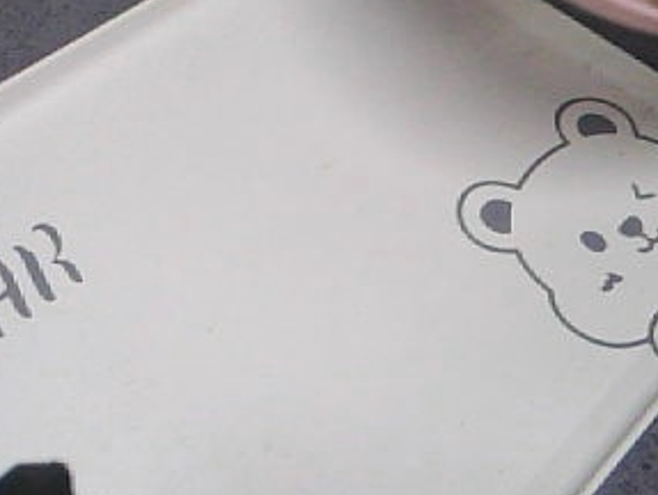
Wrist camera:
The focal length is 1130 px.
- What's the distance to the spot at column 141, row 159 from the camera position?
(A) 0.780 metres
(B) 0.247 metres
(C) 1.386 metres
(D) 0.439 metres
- (D) 0.439 metres
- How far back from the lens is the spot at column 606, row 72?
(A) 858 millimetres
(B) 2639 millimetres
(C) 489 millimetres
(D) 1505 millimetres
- (C) 489 millimetres
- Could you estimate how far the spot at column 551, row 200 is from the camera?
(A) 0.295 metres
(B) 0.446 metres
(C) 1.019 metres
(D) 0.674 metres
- (B) 0.446 metres
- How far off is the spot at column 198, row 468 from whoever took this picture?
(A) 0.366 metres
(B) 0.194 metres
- (A) 0.366 metres
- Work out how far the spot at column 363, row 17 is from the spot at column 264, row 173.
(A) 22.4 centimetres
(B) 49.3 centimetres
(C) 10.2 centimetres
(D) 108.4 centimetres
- (C) 10.2 centimetres
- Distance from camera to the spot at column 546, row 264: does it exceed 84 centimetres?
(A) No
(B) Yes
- (A) No
